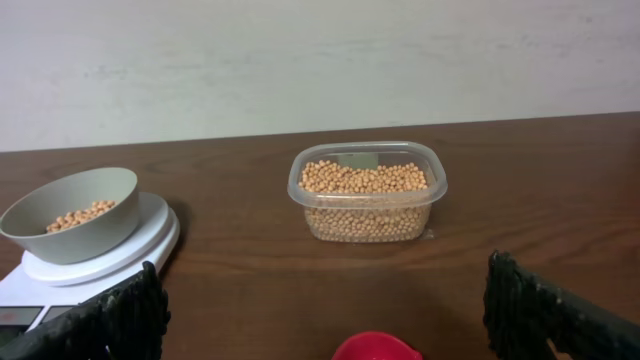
Q1. Estimate the sideways and vertical offset of the red scoop from the gripper's line of sight. Report lengths in cm.
A1. 3.7cm to the right and 12.2cm down

Q2. Which of the bowl at (x=72, y=245) and the scale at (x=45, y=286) is closer to the fingertips?
A2. the bowl

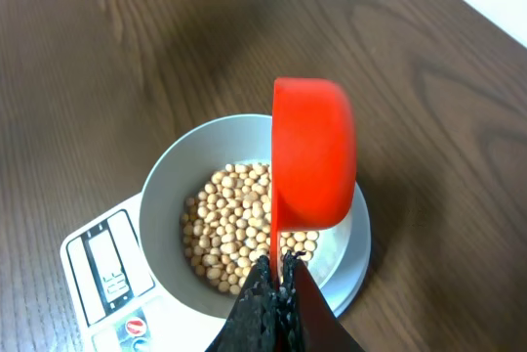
Q3. Estimate the sideways and vertical offset of the bowl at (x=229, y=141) from the gripper's line of sight. Report lengths in cm.
A3. 2.7cm to the left and 0.3cm up

Q4. Which of the scale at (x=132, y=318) and the scoop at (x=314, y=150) is closer to the fingertips?
A4. the scoop

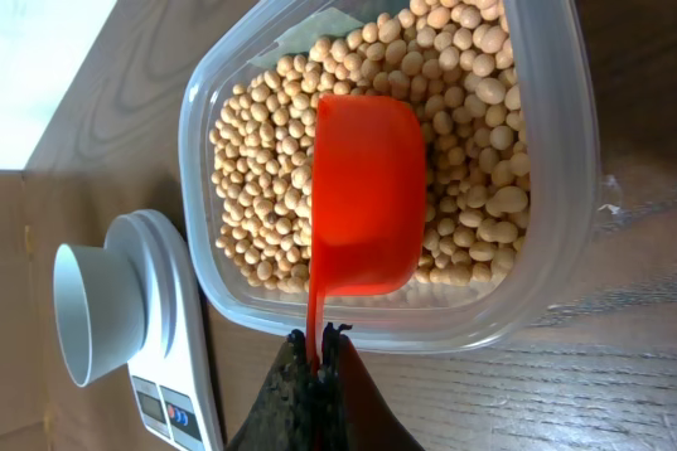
Q5. Estimate the sideways and vertical offset of the scoop from the gripper's line of sight. Report lengths in cm.
A5. 1.6cm to the right and 4.0cm up

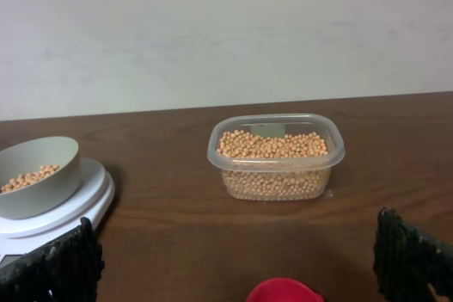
Q6. Estimate the sideways and vertical offset of the red scoop from the gripper's line of sight. Report lengths in cm.
A6. 3.8cm to the right and 12.2cm down

